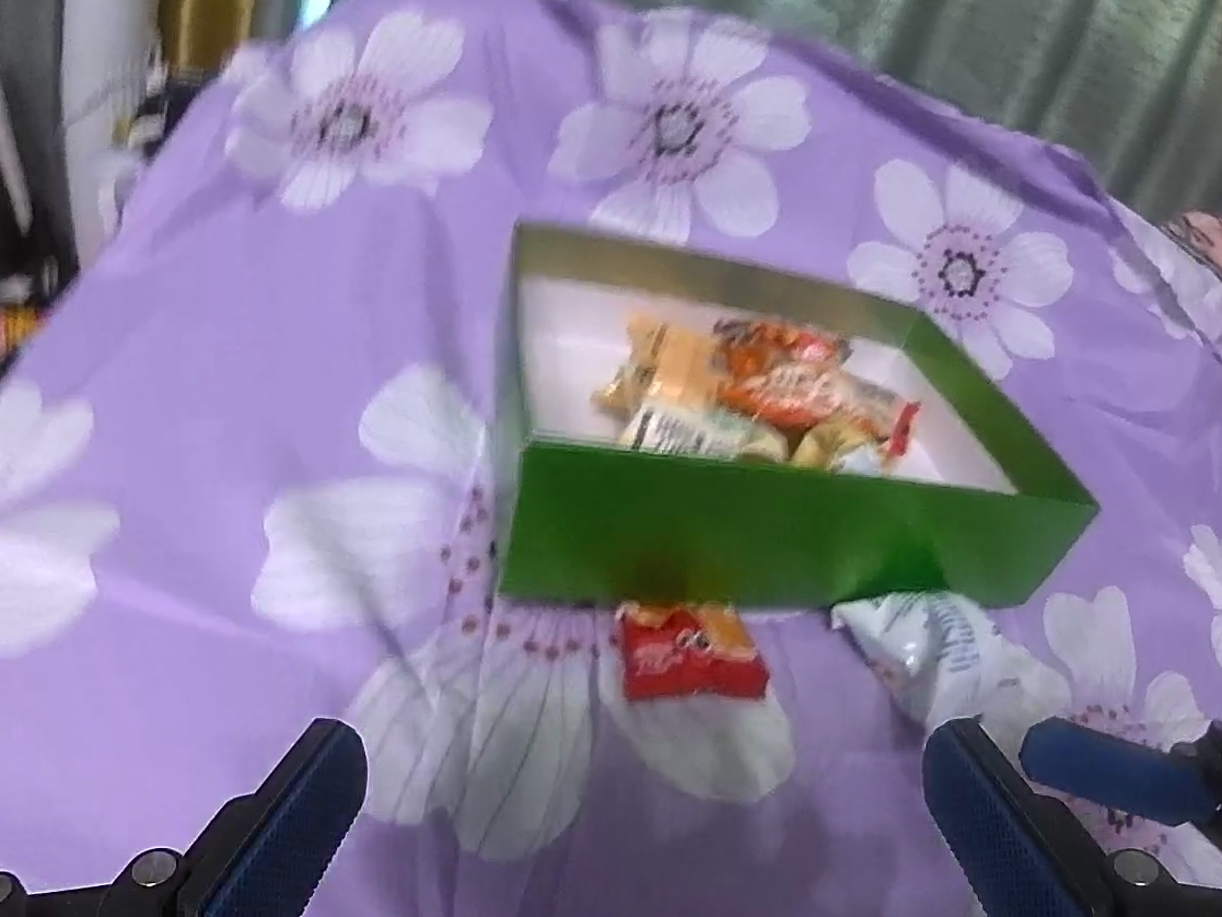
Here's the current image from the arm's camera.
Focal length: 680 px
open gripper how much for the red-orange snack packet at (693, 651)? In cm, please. Approximately 3.4 cm.
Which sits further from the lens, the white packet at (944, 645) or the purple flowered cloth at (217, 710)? I think the white packet.
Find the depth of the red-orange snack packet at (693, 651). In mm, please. Roughly 234 mm from the viewpoint.
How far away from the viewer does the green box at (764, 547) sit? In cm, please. Somewhere near 23.8 cm.
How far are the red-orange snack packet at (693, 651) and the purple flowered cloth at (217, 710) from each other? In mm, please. Just about 166 mm.
